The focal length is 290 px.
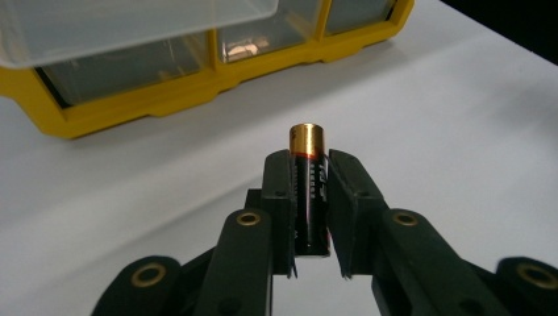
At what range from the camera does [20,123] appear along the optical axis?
0.740 ft

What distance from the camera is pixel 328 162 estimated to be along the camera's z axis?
0.304ft

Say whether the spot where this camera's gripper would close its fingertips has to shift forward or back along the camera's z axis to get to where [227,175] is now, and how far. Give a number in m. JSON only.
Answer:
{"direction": "forward", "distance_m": 0.108}

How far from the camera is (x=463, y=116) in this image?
11.91 inches

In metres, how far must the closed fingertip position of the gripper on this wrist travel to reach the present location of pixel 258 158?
0.125

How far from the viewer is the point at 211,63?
25.2 centimetres

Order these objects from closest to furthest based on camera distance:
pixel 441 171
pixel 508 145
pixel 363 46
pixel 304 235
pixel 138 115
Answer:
pixel 304 235 → pixel 138 115 → pixel 441 171 → pixel 508 145 → pixel 363 46

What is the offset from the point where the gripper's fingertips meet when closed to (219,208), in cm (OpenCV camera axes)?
(-5.3, 2.9, 9.1)

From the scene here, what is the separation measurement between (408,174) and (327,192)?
0.182 m

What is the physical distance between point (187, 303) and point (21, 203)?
7.81 inches

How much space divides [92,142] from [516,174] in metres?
0.370

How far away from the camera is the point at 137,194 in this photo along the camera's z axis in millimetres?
203

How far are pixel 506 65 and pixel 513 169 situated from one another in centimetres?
19.3

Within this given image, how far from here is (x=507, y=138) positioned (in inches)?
11.41

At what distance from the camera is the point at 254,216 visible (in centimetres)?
7.2

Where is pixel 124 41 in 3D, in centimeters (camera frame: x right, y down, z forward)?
(-6.0, -4.5, 11.0)

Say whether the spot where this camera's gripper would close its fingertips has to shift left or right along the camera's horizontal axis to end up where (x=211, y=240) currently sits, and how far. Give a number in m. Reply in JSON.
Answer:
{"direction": "left", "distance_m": 0.055}

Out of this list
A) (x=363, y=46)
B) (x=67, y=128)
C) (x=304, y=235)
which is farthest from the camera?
(x=363, y=46)

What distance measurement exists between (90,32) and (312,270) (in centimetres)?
17.2

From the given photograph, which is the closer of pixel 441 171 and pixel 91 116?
pixel 91 116

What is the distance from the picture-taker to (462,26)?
1.414 feet

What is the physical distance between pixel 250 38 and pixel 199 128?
9.6cm

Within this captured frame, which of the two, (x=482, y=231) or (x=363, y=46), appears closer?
(x=482, y=231)

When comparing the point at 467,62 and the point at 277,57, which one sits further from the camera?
the point at 467,62

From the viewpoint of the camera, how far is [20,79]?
169mm

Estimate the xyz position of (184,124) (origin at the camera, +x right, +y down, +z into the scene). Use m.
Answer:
(-0.082, -0.029, 0.246)

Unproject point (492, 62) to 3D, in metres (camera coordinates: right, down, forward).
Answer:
(0.285, -0.128, 0.378)
